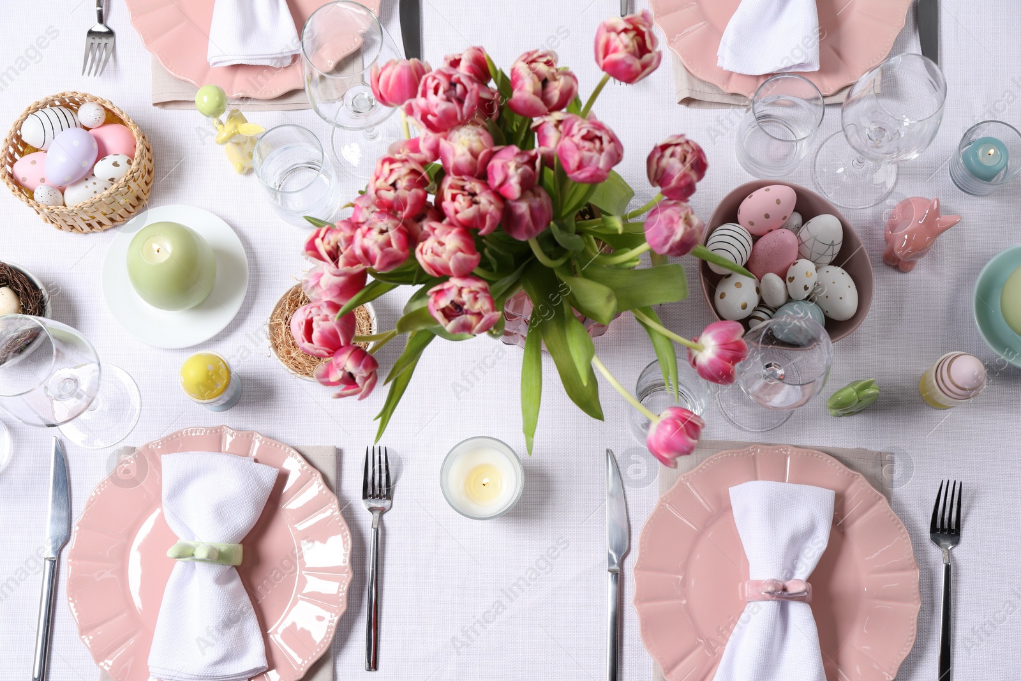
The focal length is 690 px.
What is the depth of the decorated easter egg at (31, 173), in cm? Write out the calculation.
Edges: (33, 152), (33, 191)
Actual size ≈ 4.6 cm
Apparent size = 191 − 152 = 39 px
Distance = focal length × actual size ÷ apparent size = 690 × 4.6 ÷ 39 = 81.4 cm
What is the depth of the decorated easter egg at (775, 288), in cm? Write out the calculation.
Edges: (773, 273), (773, 309)
Actual size ≈ 3.8 cm
Apparent size = 309 − 273 = 36 px
Distance = focal length × actual size ÷ apparent size = 690 × 3.8 ÷ 36 = 72.8 cm
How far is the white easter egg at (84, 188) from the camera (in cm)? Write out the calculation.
Edges: (65, 204), (111, 182)
Actual size ≈ 6.1 cm
Apparent size = √((111 − 65)² + (204 − 182)²) = 51 px
Distance = focal length × actual size ÷ apparent size = 690 × 6.1 ÷ 51 = 82.5 cm
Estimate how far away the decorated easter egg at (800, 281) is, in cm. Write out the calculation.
Edges: (801, 258), (801, 300)
Actual size ≈ 4.4 cm
Apparent size = 300 − 258 = 42 px
Distance = focal length × actual size ÷ apparent size = 690 × 4.4 ÷ 42 = 72.3 cm
